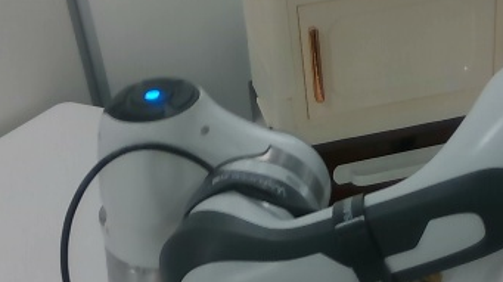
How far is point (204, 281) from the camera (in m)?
0.582
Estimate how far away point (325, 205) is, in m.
0.681
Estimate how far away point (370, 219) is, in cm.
55.8
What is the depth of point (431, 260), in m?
0.570
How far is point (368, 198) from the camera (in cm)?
57.0
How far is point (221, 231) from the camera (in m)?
0.582
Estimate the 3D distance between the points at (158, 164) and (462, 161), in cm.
22.2
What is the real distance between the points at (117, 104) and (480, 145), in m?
0.266
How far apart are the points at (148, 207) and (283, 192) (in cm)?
10.7
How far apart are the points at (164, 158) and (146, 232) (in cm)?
6.9
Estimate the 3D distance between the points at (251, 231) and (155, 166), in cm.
10.5
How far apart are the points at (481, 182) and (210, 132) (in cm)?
21.0
